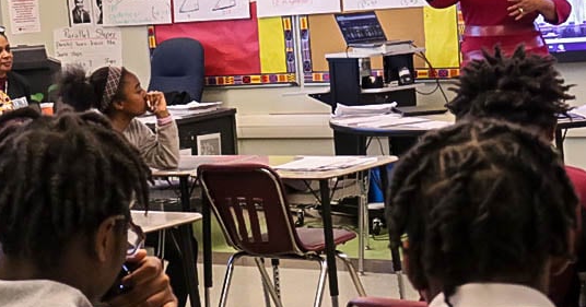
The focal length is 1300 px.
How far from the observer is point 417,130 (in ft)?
17.6

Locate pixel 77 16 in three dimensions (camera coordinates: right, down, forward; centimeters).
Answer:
(-147, -93, 917)

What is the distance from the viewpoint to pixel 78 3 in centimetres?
915

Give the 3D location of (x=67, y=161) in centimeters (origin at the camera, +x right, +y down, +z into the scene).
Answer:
(-30, 1, 176)

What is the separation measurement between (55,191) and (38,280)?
122 millimetres

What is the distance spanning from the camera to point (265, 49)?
8.24 meters

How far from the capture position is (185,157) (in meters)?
5.60

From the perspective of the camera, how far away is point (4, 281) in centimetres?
170

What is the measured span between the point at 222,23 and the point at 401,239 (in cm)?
701

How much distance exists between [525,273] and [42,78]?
6.17 meters

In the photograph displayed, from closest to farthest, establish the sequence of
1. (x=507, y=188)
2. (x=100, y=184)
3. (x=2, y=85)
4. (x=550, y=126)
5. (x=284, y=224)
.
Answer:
1. (x=507, y=188)
2. (x=100, y=184)
3. (x=550, y=126)
4. (x=284, y=224)
5. (x=2, y=85)

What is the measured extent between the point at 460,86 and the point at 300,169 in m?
2.05

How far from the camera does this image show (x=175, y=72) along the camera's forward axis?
8.40 metres

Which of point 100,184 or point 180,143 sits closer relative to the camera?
point 100,184

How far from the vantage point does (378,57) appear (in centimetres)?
711

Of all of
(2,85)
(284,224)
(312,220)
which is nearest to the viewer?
(284,224)

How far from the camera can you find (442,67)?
7.48 metres

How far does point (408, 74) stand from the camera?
278 inches

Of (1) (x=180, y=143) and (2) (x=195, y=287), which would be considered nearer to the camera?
(2) (x=195, y=287)

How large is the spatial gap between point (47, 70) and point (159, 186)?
1.03 m

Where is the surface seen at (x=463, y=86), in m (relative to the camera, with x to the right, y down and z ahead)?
(0.35, -0.14, 2.71)

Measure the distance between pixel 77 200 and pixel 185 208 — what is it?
3641 millimetres

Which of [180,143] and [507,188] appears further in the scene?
[180,143]
